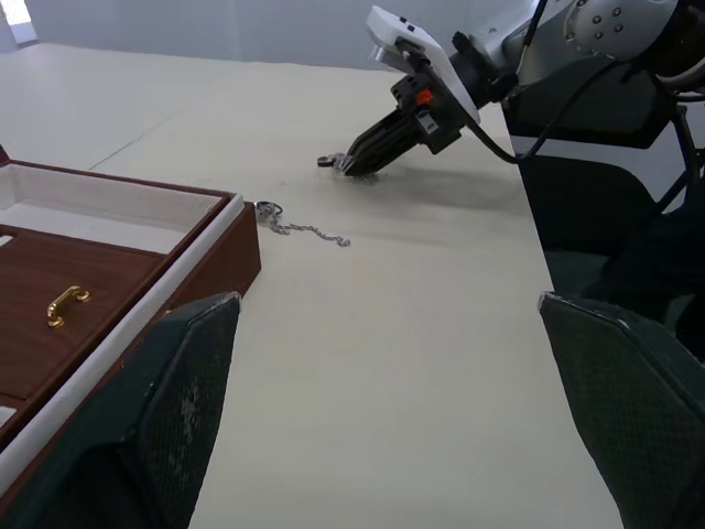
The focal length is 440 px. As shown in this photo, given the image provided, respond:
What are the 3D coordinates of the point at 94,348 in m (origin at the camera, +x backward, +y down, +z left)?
(-0.160, 0.031, 0.098)

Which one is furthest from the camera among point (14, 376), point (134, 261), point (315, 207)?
point (315, 207)

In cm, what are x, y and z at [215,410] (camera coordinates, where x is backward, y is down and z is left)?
(-8.2, 2.8, 2.7)

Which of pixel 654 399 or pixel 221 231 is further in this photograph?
pixel 221 231

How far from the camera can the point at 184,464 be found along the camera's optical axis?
0.222 feet

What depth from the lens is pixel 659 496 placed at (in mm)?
64

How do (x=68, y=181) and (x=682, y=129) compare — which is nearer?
(x=68, y=181)

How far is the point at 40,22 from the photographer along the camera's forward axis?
36.40 inches

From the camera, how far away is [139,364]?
0.07 meters

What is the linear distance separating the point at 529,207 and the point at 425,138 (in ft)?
0.35

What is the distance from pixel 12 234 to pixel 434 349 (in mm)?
227

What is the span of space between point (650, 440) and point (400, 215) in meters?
0.29

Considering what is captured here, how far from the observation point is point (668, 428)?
0.204 ft

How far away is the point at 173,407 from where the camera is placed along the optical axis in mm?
64

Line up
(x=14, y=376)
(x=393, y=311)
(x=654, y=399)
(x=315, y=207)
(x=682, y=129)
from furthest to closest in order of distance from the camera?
(x=682, y=129), (x=315, y=207), (x=393, y=311), (x=14, y=376), (x=654, y=399)

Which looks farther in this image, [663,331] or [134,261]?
[134,261]

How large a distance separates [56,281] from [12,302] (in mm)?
17

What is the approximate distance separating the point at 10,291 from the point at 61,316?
33mm

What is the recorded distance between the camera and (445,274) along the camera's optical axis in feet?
0.97

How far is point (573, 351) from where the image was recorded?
0.09 meters

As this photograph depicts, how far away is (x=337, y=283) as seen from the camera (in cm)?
28.7

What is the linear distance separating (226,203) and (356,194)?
15.0 cm

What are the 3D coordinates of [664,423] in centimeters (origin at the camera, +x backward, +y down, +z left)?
(-6.3, 2.3, -4.5)
